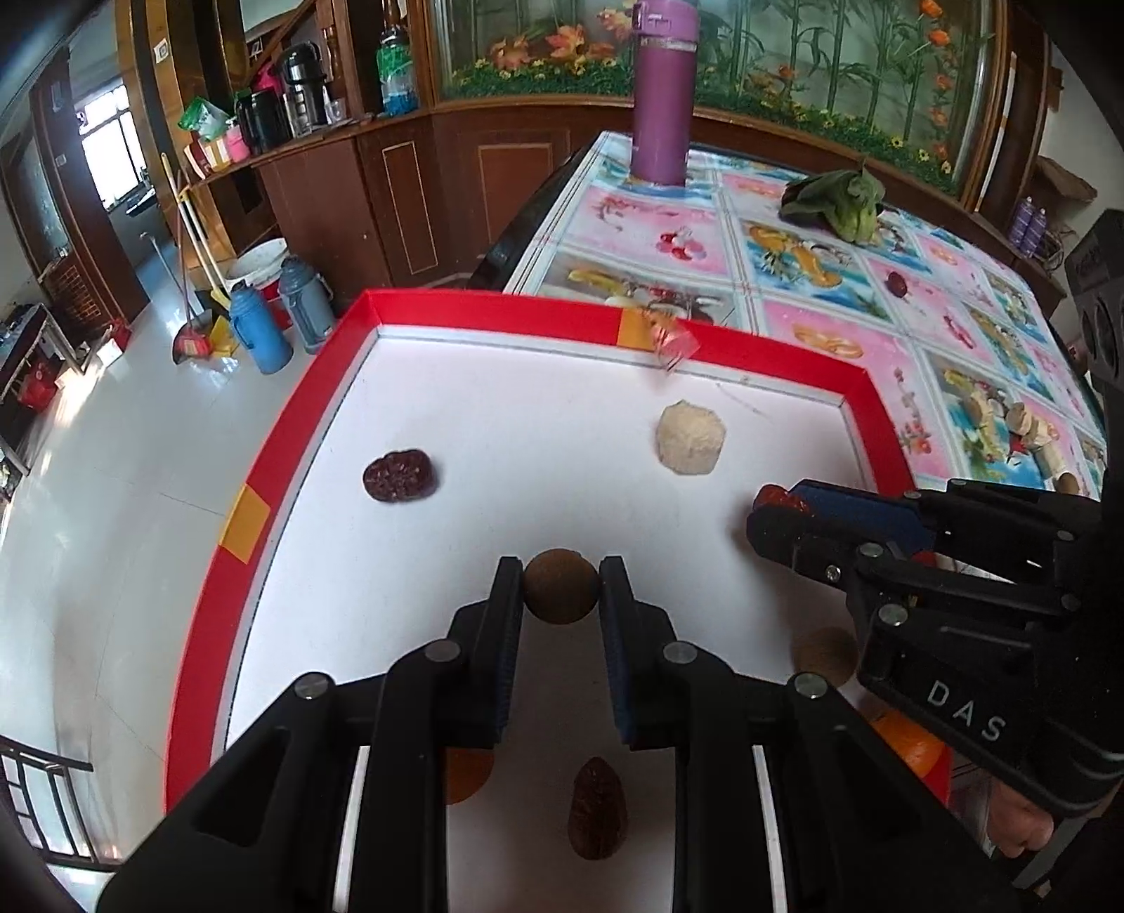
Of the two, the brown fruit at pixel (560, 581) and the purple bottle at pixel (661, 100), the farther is the purple bottle.
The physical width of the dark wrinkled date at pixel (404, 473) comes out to 0.7 in.
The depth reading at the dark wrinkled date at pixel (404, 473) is 5.7 in.
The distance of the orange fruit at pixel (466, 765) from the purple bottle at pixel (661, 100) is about 19.8 in.
